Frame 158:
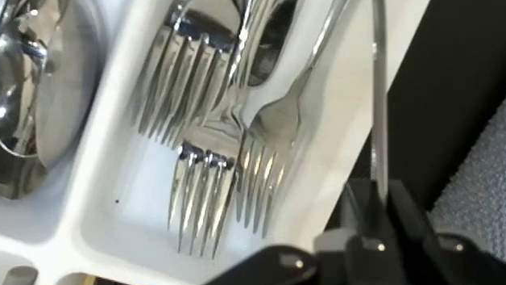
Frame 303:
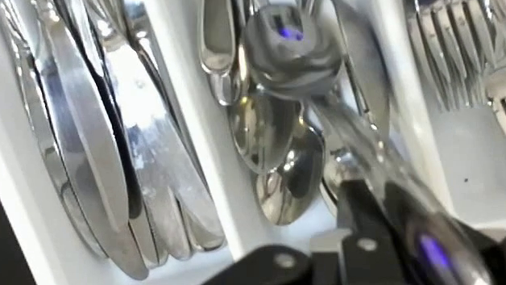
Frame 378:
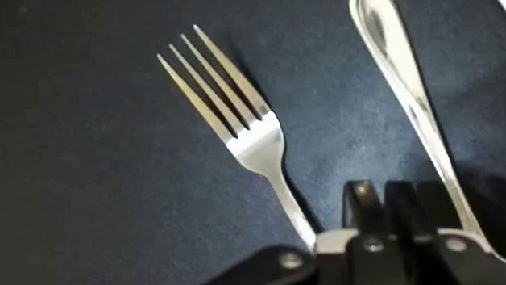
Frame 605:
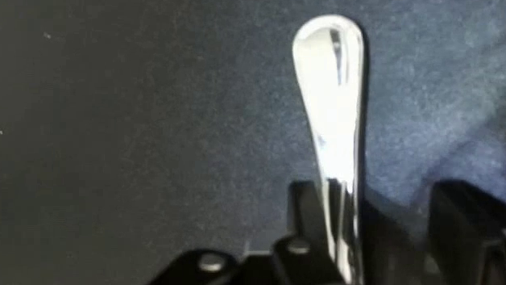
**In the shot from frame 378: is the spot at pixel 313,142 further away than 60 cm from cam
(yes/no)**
no

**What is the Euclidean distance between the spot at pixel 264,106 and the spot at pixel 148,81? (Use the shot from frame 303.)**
around 5.9 cm

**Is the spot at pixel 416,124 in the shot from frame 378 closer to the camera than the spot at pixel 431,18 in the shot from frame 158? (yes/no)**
yes

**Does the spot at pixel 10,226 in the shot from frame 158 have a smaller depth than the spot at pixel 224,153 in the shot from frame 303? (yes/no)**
yes

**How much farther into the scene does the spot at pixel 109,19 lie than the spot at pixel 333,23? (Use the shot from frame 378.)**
around 4.0 cm

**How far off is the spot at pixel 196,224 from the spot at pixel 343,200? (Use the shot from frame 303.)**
around 15.1 cm

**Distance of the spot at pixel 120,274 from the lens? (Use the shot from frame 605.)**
around 22.8 cm

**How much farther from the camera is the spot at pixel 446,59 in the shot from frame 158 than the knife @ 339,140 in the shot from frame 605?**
10.1 cm

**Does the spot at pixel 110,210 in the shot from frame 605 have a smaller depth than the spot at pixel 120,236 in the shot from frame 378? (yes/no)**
yes

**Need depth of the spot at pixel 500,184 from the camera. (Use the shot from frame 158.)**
around 28.6 cm

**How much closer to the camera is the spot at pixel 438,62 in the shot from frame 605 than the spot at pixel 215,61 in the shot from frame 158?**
8.2 cm

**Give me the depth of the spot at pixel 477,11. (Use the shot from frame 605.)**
around 16.6 cm

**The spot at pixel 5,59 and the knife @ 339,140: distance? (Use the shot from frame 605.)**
around 15.4 cm

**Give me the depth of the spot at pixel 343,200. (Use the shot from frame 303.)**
around 15.9 cm

